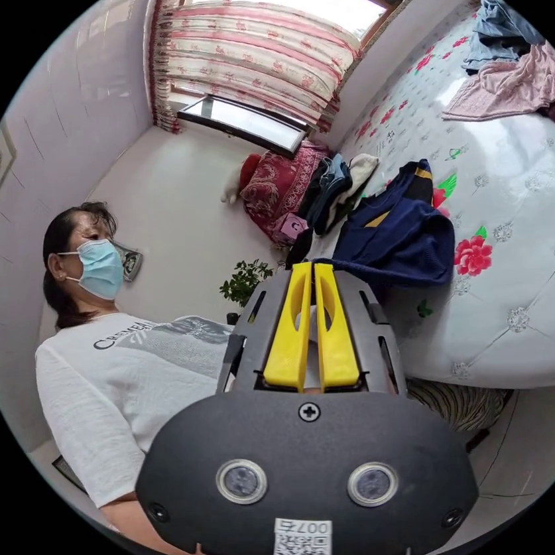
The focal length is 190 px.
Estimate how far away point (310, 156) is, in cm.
188.5
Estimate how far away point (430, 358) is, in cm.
27.2
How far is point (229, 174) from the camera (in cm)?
199.3
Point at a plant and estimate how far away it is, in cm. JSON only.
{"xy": [241, 287], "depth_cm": 139.1}
